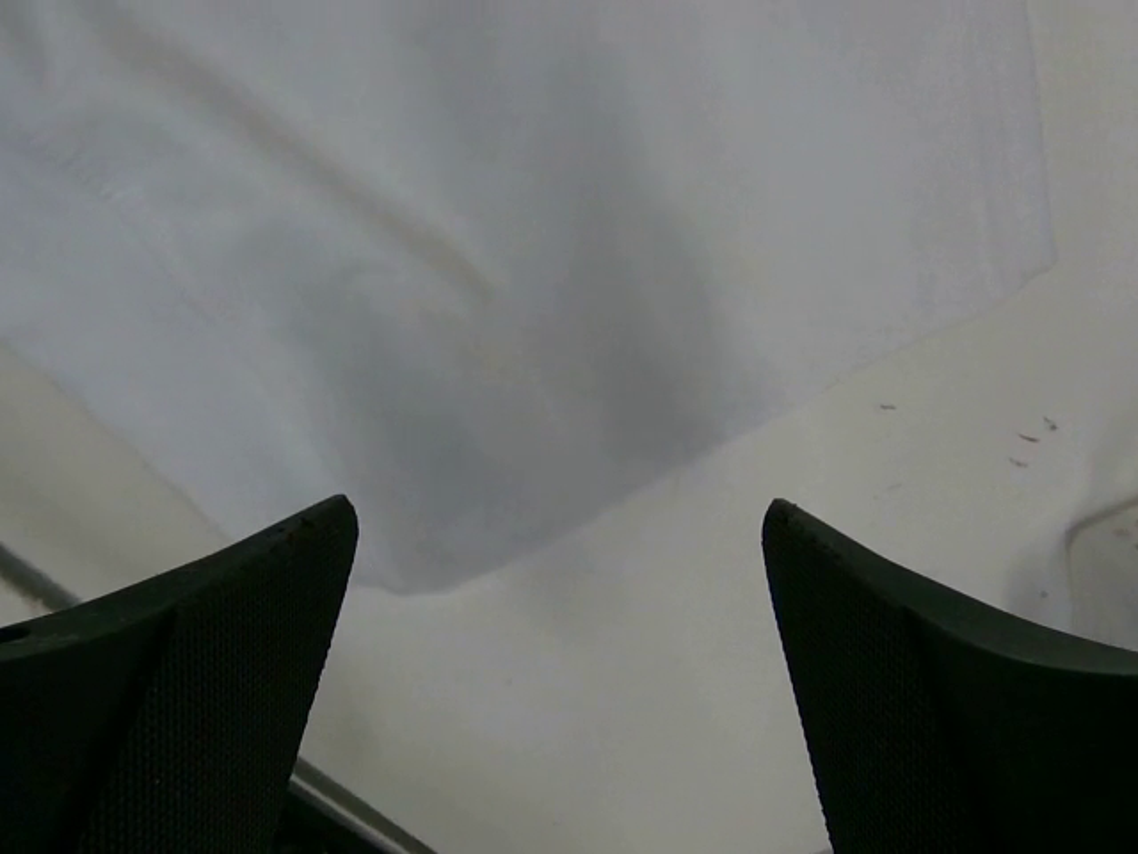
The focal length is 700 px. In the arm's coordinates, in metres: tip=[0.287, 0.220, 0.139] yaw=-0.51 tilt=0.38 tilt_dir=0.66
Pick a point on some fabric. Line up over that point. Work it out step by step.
Fabric: pixel (459, 265)
Going straight down, the gripper lands at: (518, 310)
Gap right in the image ≈ -0.019 m
Gap up in the image ≈ 0.018 m
Image right, in the arm's axes = (cos(yaw), sin(yaw)) = (cos(-0.51), sin(-0.51)) = (0.873, -0.488)
Image up, in the arm's axes = (-sin(yaw), cos(yaw)) = (0.488, 0.873)
Move = gap right * image right + gap up * image up = -0.019 * (0.873, -0.488) + 0.018 * (0.488, 0.873) = (-0.008, 0.025) m
Target = tip + move = (0.287, 0.220) + (-0.008, 0.025) = (0.279, 0.245) m
Distance to move = sqrt((-0.008)^2 + 0.025^2) = 0.026 m
Already lined up (within 0.02 m)? 0.026 >= 0.02, so no
